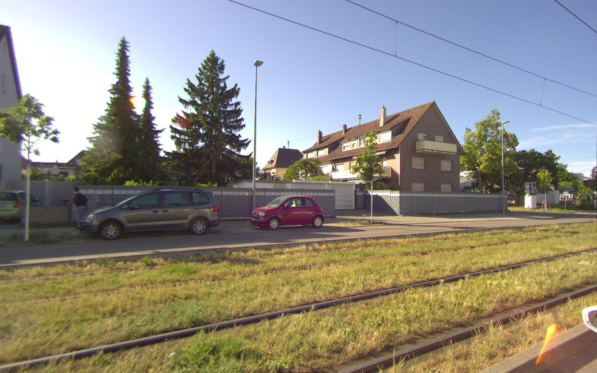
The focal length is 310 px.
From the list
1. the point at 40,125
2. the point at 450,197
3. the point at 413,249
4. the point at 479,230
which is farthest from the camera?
the point at 450,197

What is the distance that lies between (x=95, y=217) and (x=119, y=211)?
0.71 metres

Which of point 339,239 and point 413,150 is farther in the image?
point 413,150

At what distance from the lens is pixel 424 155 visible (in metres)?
34.6

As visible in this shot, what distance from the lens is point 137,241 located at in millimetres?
9356

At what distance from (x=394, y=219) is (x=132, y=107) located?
22140 mm

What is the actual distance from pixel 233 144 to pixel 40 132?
29.3m

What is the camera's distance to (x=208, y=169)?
34146 mm

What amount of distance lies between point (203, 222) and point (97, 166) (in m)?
17.1

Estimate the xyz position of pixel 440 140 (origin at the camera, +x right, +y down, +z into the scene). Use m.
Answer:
(15.51, -5.13, 33.97)

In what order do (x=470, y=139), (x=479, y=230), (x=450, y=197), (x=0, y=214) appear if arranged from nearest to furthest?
(x=479, y=230) < (x=0, y=214) < (x=450, y=197) < (x=470, y=139)

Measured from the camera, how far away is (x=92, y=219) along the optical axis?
1029 centimetres

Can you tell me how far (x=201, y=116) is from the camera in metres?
34.3

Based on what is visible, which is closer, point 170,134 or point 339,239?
point 339,239

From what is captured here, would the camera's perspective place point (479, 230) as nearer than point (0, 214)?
Yes

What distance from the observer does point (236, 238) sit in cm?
983

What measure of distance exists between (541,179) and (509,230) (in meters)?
37.4

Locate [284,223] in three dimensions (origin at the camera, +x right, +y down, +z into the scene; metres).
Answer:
(-0.82, 1.61, 14.85)

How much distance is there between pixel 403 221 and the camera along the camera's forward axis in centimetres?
1700

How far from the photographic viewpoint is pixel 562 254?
299 inches

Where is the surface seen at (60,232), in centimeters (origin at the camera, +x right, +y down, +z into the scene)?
(-842, 147, 1073)

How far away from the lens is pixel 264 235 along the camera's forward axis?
10676 millimetres

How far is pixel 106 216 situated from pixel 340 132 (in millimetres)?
41761
